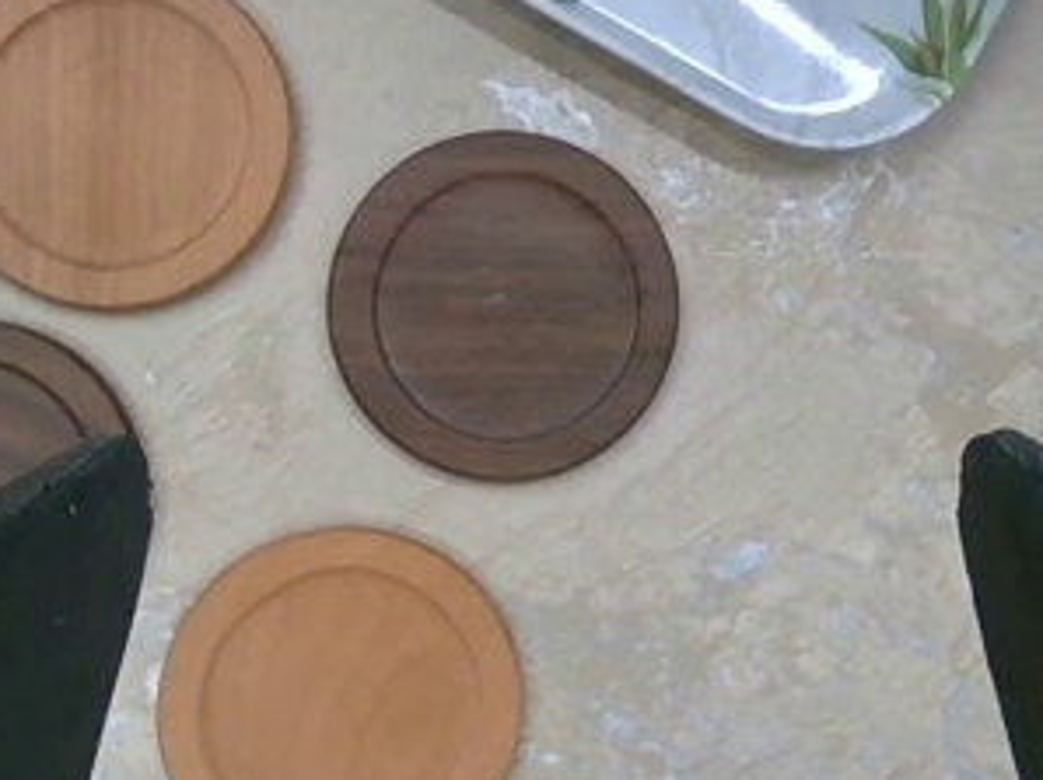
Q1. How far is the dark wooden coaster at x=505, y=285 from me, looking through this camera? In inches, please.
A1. Depth: 14.0 inches.

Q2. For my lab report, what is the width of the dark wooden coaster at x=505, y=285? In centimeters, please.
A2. Probably around 8.9 centimeters.

